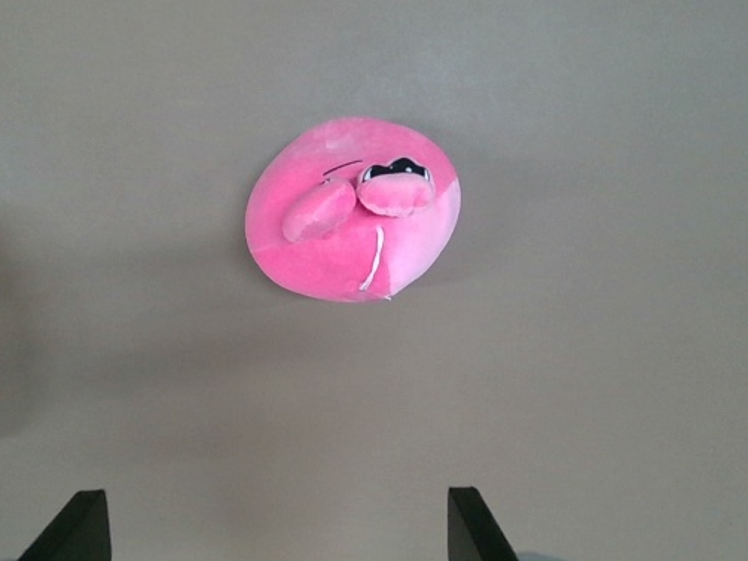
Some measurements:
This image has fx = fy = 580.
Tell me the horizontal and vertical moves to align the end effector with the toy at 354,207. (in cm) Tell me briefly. 4.1 centimetres right and 8.9 centimetres up.
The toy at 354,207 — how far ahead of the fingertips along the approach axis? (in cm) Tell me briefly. About 28.0 centimetres along the axis.
